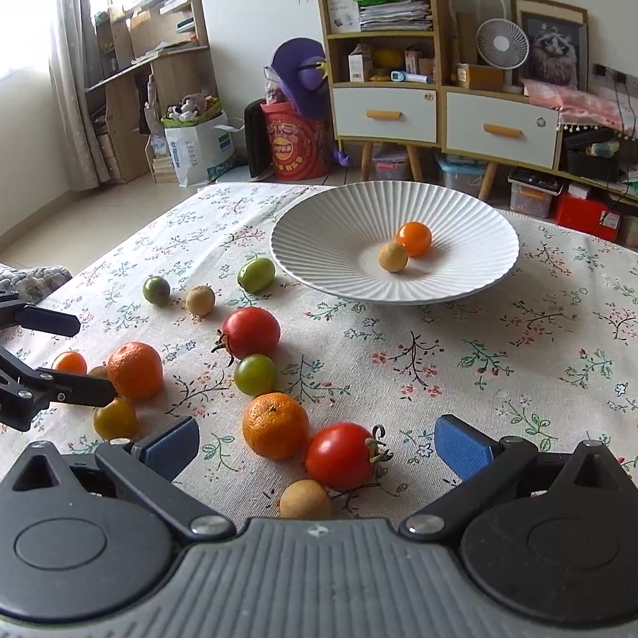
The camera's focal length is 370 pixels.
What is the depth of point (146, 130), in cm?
152.3
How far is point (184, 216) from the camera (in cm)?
48.0
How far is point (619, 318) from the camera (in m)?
0.24
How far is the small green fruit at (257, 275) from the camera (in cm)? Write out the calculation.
Physical size ≈ 2.6 cm
Endpoints: (246, 264), (267, 285)
Size in pixels = √((267 − 246)² + (285 − 264)²) = 30 px
Depth = focal length × physical size ÷ size in pixels = 370 × 2.6 ÷ 30 = 32.1 cm
